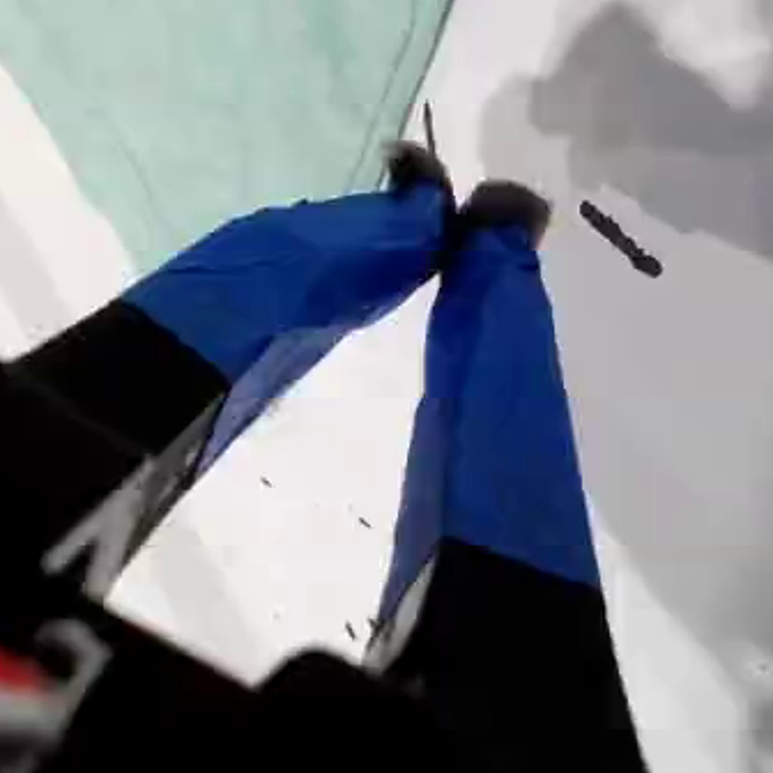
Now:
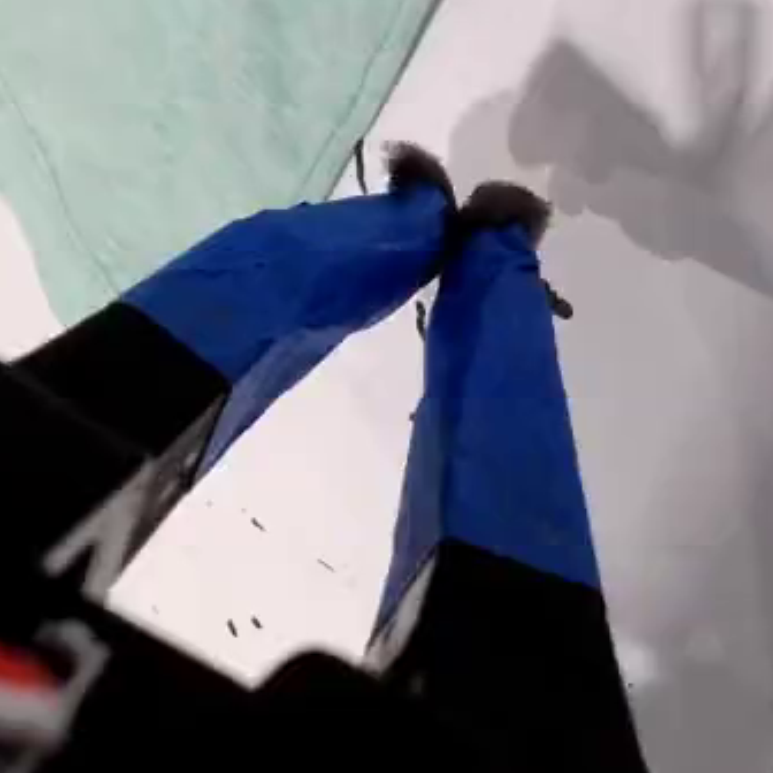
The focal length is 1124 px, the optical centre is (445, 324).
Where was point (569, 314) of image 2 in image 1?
[658, 271]
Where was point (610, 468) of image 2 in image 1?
[710, 430]
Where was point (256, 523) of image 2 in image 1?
[359, 527]
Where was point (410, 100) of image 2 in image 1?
[464, 63]
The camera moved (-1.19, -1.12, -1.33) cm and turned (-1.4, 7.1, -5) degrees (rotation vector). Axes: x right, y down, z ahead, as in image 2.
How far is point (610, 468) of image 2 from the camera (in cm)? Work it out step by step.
Match in image 1: (710, 430)
Lens distortion: small
Without the rotation = (710, 430) rotated by (1.4, -7.1, 5) degrees = (557, 417)
Parallax in x = 557 - 610 = -53 px
Pixels from centre = 557 - 445 = 112 px
Depth = (focal length × move right - pixels from centre × move ahead) / parallax = (1124 × (-1.19) - 112 × (-1.33)) / (-53) = (-1337.56 - (-148.96)) / (-53) = -1188.6 / (-53) = 22.4 cm
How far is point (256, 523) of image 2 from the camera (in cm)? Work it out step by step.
Match in image 1: (359, 527)
Lens distortion: small
Without the rotation = (359, 527) rotated by (1.4, -7.1, 5) degrees = (201, 488)
Parallax in x = 201 - 256 = -55 px
Pixels from centre = 201 - 445 = -244 px
Depth = (focal length × move right - pixels from centre × move ahead) / parallax = (1124 × (-1.19) - (-244) × (-1.33)) / (-55) = (-1337.56 - 324.52) / (-55) = -1662.08 / (-55) = 30.2 cm
